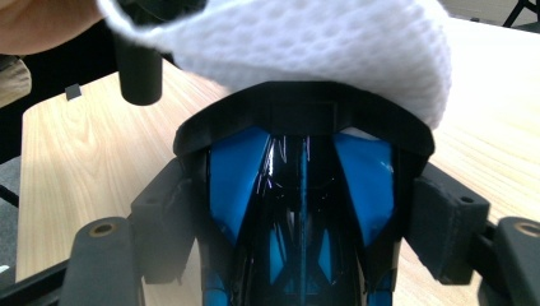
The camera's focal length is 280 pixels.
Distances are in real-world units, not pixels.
The Euclidean distance from point x=275, y=19 to point x=516, y=182 measures 23.5 cm.
Looking through the camera, point x=275, y=19 is about 6.6 cm away.
Point x=144, y=91 and point x=476, y=195 are 15.5 cm apart.
Of point x=214, y=23 and point x=516, y=182, the shallower in depth is point x=214, y=23.
From point x=214, y=23 to point x=209, y=87 it is 32.3 cm.
